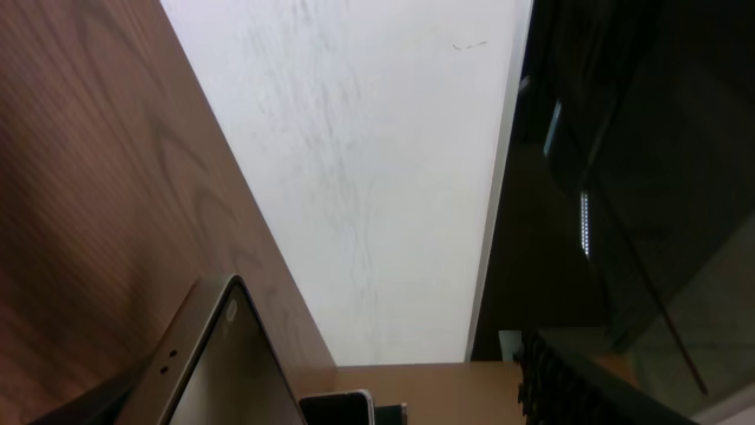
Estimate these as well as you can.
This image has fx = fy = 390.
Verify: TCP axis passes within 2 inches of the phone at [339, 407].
Nope
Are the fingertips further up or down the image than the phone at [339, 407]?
Up
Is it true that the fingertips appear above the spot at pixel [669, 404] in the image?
Yep
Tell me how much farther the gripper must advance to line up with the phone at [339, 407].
About 2.6 inches
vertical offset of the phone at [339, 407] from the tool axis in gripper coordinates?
Down: 4.3 inches
